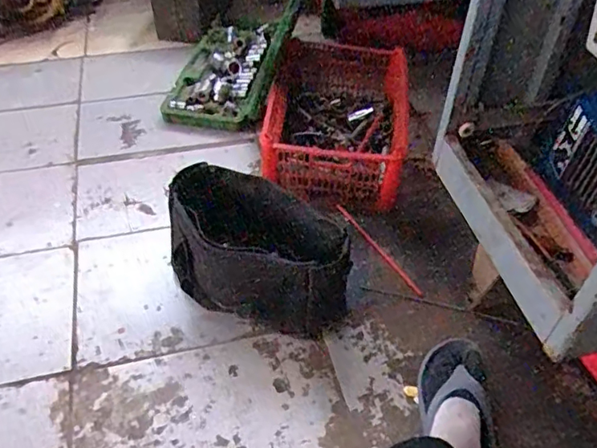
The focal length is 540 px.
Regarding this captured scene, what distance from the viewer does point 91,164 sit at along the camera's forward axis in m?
1.180

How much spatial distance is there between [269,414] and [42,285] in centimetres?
47.4

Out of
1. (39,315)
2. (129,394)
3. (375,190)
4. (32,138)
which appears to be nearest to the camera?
(129,394)

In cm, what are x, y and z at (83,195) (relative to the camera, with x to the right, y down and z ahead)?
(-44.8, -5.9, 112.3)

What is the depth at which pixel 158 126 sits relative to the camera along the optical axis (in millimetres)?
1305

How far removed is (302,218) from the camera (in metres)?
0.971

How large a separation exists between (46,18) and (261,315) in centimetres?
119.7

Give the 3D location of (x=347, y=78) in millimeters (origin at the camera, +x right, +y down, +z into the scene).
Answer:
(116, -347, 1290)

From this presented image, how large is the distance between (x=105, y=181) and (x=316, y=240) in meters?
0.490

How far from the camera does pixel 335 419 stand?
2.706ft

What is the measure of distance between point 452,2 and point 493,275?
703 mm

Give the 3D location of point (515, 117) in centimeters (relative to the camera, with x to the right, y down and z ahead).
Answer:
(34.6, -17.0, 86.3)

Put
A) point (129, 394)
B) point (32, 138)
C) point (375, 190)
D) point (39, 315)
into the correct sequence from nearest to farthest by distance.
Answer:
point (129, 394), point (39, 315), point (375, 190), point (32, 138)

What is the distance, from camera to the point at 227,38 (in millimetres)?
1476

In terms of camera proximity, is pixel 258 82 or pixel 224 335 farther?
pixel 258 82

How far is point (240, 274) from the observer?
95.6cm

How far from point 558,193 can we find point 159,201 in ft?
2.450

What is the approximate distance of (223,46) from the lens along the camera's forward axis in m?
1.468

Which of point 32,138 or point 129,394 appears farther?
point 32,138

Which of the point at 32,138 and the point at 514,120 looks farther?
the point at 32,138

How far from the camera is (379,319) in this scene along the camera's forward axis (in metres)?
0.945

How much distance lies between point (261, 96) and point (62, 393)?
0.736m

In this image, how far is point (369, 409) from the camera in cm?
83.6
